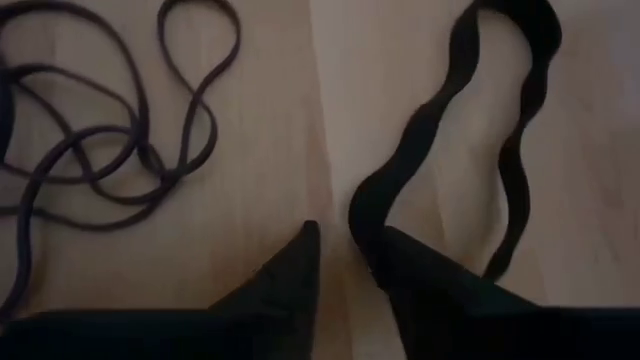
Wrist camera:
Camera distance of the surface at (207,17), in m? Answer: ~0.112 metres
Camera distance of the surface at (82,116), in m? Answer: ~0.095 metres
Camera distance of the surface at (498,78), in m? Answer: ~0.139 metres
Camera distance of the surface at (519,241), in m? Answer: ~0.124 metres
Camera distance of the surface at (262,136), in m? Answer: ~0.104 metres
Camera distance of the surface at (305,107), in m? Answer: ~0.110 metres
